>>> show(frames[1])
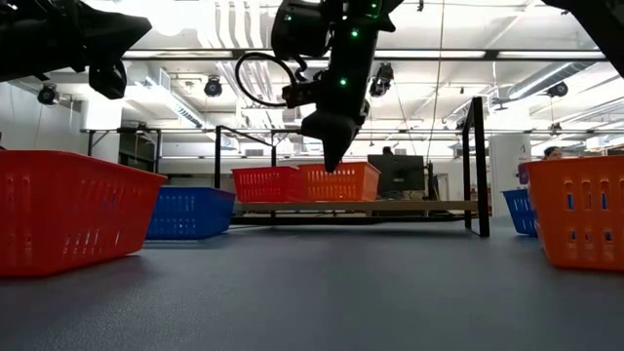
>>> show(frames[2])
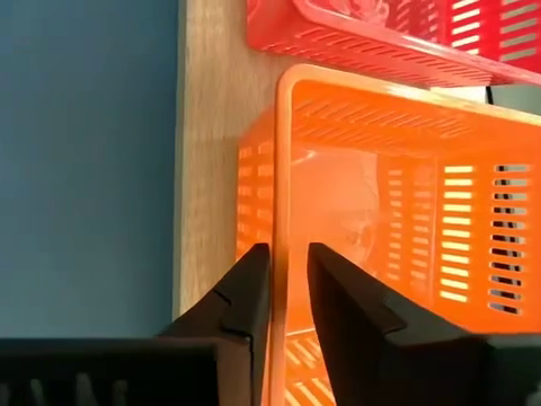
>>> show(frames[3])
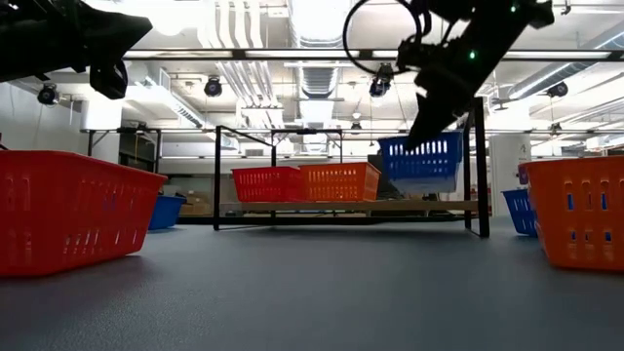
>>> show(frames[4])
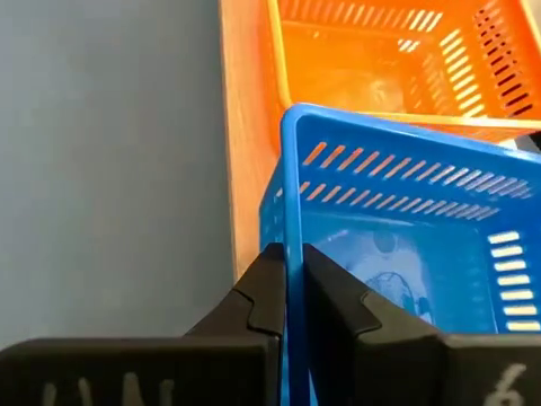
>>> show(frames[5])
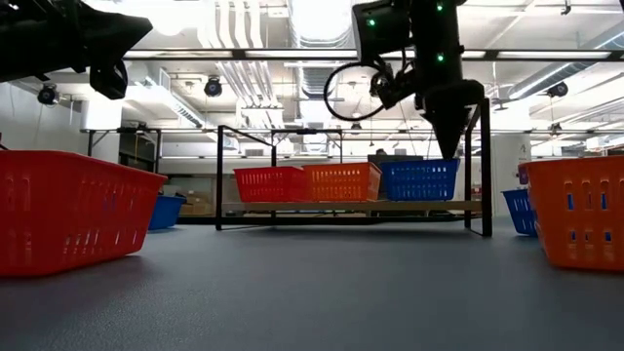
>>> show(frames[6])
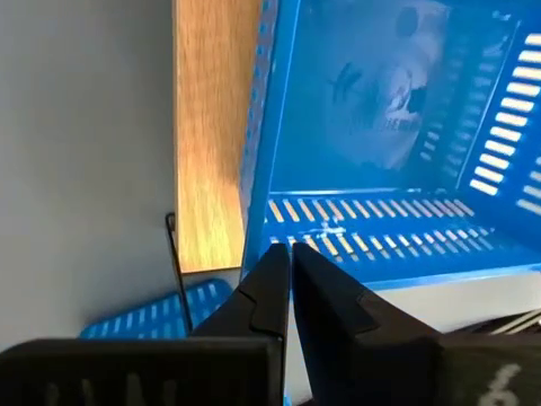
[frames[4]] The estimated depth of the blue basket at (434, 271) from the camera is 180 mm.
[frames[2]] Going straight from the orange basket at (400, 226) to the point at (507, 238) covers 52 mm.
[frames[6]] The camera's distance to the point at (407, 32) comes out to 172 mm.
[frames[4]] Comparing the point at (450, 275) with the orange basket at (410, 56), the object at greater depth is the orange basket at (410, 56).
